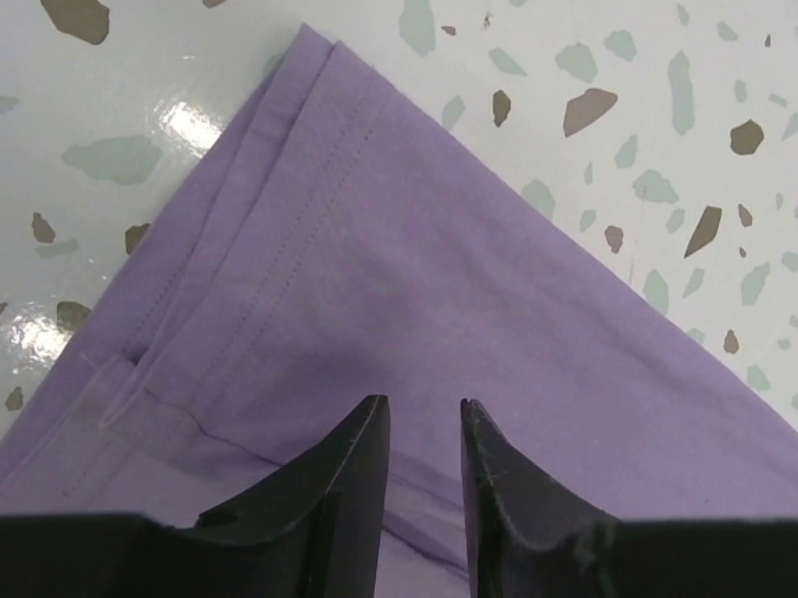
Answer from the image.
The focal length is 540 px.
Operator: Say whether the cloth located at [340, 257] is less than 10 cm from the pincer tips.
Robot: yes
